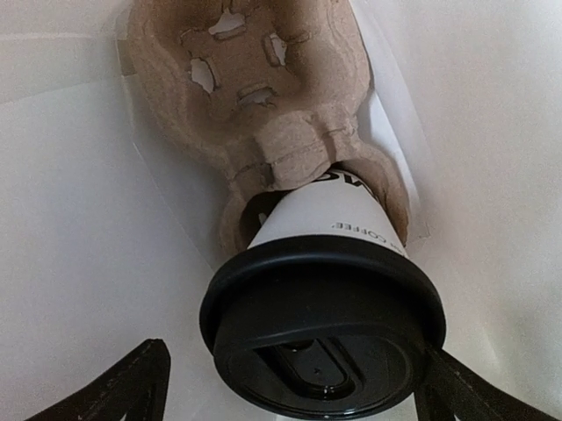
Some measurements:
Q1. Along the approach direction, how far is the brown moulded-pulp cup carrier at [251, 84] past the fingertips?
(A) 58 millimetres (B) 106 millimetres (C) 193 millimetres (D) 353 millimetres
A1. B

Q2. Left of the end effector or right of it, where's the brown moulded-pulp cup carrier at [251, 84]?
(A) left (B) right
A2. A

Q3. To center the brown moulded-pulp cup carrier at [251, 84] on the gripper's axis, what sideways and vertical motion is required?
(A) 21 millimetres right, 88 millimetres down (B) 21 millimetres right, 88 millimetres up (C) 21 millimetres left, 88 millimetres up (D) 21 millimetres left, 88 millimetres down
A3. C

